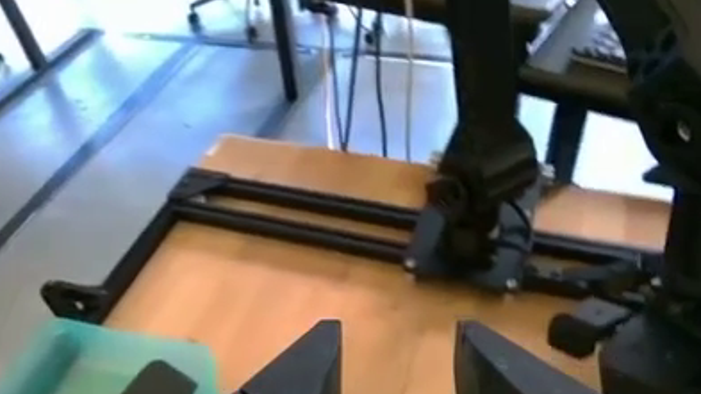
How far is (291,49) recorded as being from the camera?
239.7 cm

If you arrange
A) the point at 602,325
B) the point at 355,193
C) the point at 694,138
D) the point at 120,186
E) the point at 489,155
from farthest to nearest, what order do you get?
1. the point at 120,186
2. the point at 355,193
3. the point at 489,155
4. the point at 602,325
5. the point at 694,138

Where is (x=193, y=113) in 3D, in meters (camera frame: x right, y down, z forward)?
(-0.705, -0.371, 2.615)

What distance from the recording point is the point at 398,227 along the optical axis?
0.683 metres

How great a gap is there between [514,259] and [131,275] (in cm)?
43.0

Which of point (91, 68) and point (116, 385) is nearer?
point (116, 385)

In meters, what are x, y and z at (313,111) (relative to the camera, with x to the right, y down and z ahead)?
(-0.164, -0.364, 2.531)

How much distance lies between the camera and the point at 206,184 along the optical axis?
75.4cm

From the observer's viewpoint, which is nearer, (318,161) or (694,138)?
(694,138)

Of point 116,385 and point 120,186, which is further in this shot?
point 120,186

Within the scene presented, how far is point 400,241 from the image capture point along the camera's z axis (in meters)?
0.659

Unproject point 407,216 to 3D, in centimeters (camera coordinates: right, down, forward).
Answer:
(6.7, 2.4, 68.4)

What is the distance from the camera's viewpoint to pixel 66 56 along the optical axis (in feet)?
10.266

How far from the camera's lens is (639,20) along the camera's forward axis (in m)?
0.335

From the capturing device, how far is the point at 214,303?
62.9 cm

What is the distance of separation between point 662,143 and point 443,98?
6.990 ft

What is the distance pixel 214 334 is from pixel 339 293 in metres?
0.140

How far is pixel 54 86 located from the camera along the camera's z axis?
291.1 cm

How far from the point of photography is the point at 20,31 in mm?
2856

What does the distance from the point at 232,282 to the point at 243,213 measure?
103 mm

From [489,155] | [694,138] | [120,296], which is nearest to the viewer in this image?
[694,138]

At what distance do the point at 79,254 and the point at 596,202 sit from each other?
1825mm

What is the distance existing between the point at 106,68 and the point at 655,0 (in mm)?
3074
